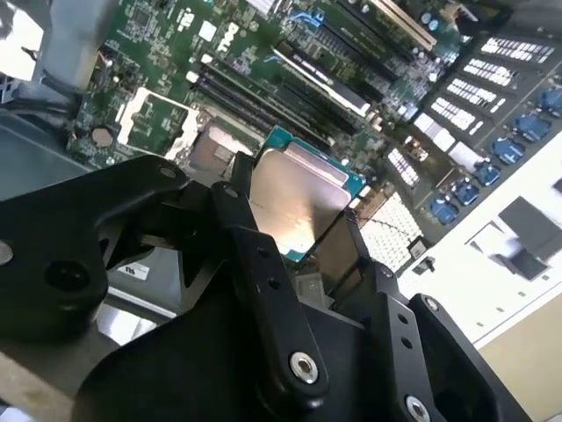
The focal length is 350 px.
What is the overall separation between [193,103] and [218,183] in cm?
25.4

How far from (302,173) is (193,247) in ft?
0.178

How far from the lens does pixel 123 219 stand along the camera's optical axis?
8.7cm

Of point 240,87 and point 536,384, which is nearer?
point 240,87

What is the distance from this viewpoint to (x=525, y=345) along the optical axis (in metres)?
1.896

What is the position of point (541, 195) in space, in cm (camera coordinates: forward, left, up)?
(42.3, -32.2, 1.8)

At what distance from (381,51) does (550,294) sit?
1.539ft

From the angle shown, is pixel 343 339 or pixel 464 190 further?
pixel 464 190

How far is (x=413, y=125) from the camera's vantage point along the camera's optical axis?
0.348m

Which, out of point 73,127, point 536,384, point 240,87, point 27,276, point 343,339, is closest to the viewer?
point 27,276

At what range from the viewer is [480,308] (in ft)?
1.768

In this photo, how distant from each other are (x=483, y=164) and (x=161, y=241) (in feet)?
0.793

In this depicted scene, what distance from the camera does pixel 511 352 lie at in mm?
1940

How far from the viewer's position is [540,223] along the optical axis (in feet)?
1.069

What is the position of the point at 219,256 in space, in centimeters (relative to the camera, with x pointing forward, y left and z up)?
(9.1, 1.6, -1.2)

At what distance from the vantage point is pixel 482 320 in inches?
21.80

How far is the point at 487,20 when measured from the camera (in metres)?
0.262
